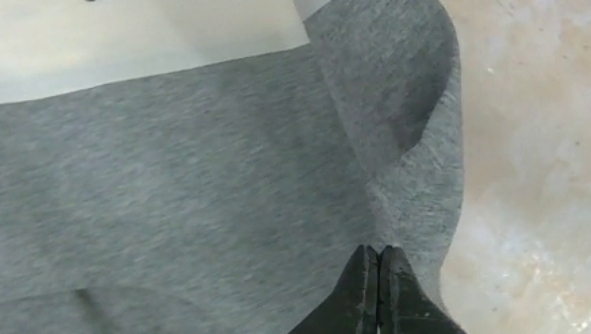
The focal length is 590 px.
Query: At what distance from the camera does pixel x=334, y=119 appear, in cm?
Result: about 27.0 cm
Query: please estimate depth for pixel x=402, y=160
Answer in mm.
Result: about 199 mm
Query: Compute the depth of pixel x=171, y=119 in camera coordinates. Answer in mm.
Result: about 269 mm
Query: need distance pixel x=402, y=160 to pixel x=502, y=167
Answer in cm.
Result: about 9.4 cm
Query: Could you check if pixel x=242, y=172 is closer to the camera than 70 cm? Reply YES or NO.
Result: YES
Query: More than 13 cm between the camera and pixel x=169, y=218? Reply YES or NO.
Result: YES
